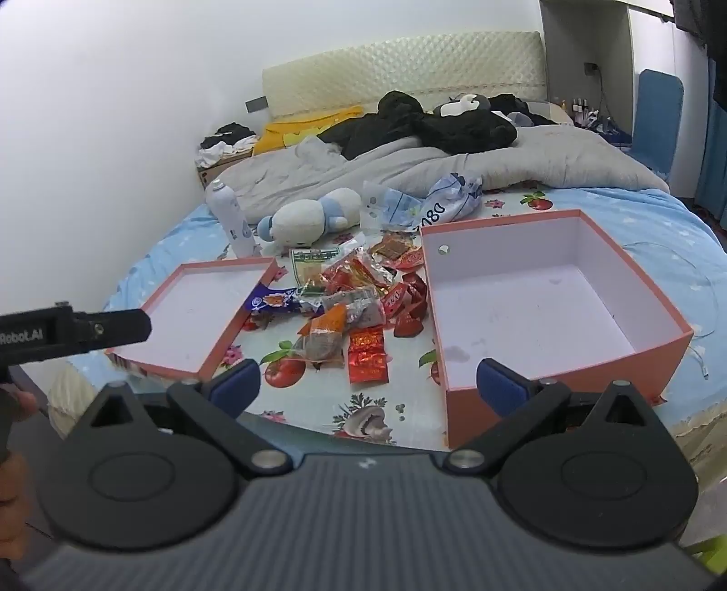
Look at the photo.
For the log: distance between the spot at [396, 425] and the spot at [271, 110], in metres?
approx. 2.25 m
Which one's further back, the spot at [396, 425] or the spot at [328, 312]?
the spot at [328, 312]
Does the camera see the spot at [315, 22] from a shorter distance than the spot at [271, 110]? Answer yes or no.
yes
